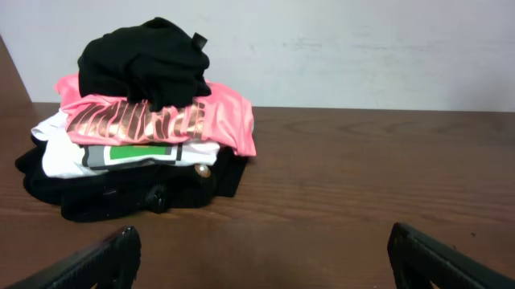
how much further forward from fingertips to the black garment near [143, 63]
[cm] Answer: 23.2
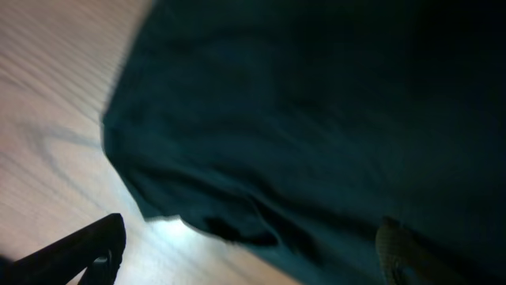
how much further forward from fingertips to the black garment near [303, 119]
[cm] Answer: 11.2
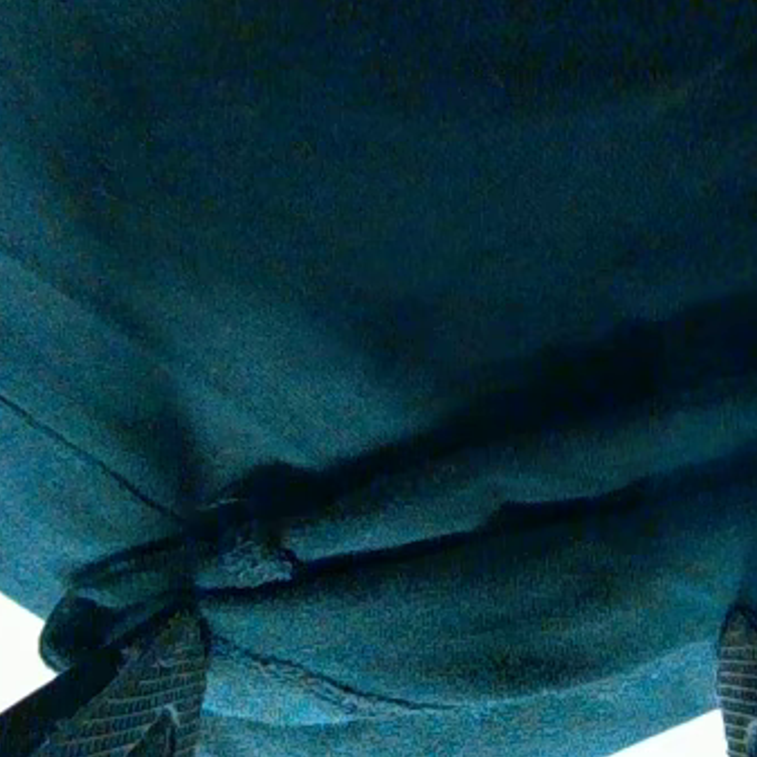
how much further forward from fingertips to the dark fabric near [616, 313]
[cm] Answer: 1.1
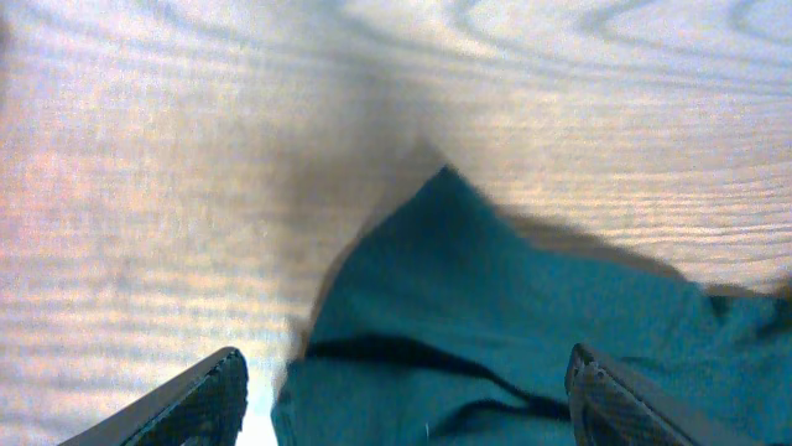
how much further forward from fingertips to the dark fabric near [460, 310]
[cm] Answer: 11.1
